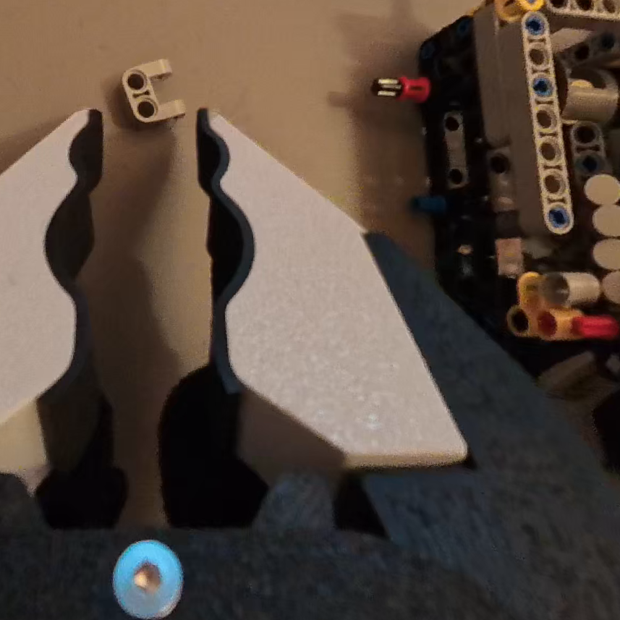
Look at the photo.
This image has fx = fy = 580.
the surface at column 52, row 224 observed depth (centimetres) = 8.8
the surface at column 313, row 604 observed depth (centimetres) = 5.6
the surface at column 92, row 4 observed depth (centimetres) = 14.0
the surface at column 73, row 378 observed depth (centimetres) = 7.0
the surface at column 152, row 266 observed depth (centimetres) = 15.1
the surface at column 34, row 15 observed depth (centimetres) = 13.2
